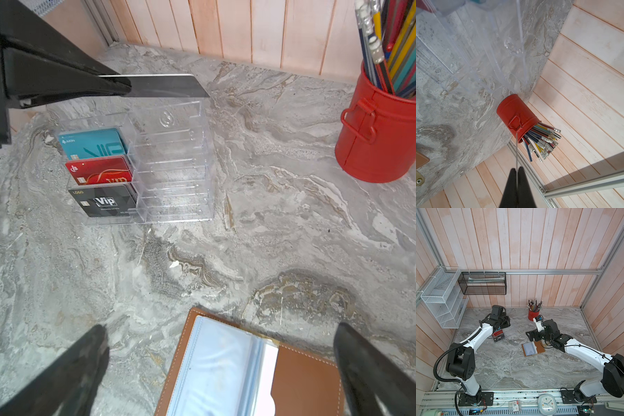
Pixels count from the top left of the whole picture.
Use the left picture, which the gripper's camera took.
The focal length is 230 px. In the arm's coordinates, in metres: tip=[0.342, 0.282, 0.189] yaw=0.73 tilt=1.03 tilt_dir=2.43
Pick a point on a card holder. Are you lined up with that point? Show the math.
Card holder: pixel (302, 378)
Spot straight below the gripper: (250, 349)
Offset right in the image ≈ 0.046 m
Offset up in the image ≈ -0.021 m
Image right, in the arm's axes = (cos(yaw), sin(yaw)) = (cos(0.73), sin(0.73)) = (0.745, 0.667)
Image up, in the arm's axes = (-sin(yaw), cos(yaw)) = (-0.667, 0.745)
Move = offset right × image right + offset up × image up = 0.046 × (0.745, 0.667) + (-0.021) × (-0.667, 0.745) = (0.048, 0.015) m
New position = tip + move = (0.342, 0.282) + (0.048, 0.015) = (0.390, 0.297) m
Length of the move = √(0.048² + 0.015²) = 0.050 m
Lined up (within 0.02 m)? 0.050 ≥ 0.02, so no
